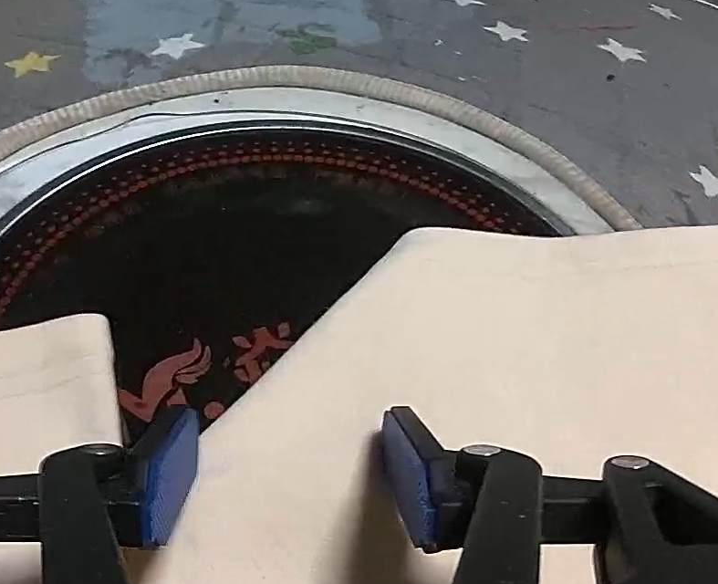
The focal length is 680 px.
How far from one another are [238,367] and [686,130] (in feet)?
0.831

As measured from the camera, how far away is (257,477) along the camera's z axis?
160 mm

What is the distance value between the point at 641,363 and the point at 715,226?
86 mm

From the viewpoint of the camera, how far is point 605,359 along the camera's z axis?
20.0cm

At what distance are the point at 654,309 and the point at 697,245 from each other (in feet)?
0.146

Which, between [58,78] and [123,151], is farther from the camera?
[58,78]

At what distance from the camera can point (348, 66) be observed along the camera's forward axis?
0.315m

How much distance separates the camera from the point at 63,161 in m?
0.250

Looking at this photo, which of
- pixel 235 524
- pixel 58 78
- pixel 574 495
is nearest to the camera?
pixel 574 495

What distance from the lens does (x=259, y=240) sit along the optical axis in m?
0.234

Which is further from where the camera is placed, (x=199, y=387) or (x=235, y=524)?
(x=199, y=387)

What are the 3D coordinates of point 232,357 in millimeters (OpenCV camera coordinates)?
(-38, 20, 200)

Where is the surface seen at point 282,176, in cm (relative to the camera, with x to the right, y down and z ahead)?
(-2.9, -4.4, 25.8)

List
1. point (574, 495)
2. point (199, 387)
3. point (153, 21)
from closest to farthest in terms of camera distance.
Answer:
point (574, 495) → point (199, 387) → point (153, 21)

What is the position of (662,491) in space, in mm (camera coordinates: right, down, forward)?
(45, 29, 89)

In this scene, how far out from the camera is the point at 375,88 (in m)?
0.303

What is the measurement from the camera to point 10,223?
22.6 cm

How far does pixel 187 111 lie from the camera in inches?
10.99

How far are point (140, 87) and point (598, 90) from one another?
0.227 metres

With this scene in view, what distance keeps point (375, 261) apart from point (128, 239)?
8.6 cm

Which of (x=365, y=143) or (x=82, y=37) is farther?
(x=82, y=37)

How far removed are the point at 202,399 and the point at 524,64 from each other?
24.5 centimetres

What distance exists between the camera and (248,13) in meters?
0.345
